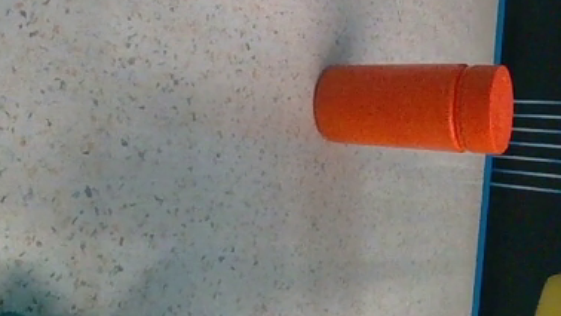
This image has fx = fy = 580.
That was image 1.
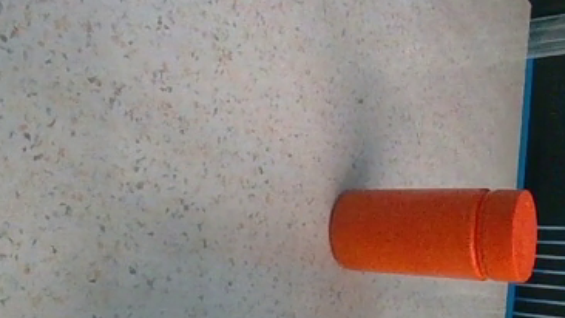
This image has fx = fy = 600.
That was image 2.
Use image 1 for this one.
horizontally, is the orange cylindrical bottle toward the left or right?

right

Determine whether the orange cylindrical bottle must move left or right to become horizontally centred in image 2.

left

